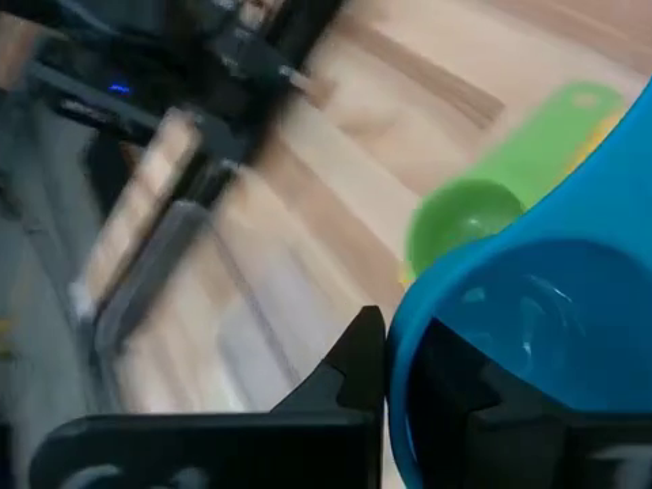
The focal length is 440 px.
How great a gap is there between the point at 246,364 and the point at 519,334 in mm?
333

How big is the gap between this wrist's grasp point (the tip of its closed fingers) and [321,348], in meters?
0.259

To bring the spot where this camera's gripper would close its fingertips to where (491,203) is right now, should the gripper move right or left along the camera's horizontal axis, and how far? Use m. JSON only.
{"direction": "right", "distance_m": 0.075}

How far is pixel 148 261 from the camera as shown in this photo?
0.536 m

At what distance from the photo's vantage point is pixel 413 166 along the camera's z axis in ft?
1.104

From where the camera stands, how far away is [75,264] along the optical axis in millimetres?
2855

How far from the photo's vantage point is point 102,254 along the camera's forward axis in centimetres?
65.9

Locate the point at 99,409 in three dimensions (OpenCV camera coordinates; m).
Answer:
(-0.266, 0.195, 0.528)

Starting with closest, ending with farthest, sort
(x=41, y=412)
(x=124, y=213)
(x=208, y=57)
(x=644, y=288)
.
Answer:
(x=644, y=288) → (x=208, y=57) → (x=124, y=213) → (x=41, y=412)

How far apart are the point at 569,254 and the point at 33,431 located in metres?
3.438

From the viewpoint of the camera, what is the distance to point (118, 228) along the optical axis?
2.101 feet

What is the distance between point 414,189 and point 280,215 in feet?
0.476

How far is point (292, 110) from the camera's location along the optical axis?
443 millimetres

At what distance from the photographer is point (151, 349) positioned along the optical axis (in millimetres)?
519

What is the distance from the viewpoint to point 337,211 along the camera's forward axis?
0.378 m

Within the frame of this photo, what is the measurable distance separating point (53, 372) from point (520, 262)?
127.80 inches

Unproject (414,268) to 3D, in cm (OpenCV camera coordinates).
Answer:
(5.2, 1.4, 25.2)

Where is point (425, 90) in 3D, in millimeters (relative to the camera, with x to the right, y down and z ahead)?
(79, -121, 343)

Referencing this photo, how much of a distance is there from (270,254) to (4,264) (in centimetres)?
428.8

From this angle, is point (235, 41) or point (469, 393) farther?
point (235, 41)

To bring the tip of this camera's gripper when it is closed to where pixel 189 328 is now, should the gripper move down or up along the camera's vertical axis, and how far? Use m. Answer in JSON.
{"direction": "down", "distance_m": 0.070}

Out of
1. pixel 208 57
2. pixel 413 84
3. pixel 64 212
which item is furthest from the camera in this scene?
pixel 64 212

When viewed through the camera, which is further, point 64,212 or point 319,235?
point 64,212

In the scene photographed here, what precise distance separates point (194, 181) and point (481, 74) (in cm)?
32.8

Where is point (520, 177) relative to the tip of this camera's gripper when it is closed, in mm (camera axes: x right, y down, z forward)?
(82, -54, 108)

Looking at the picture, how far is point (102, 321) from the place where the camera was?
57.6cm

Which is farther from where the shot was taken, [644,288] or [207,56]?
[207,56]
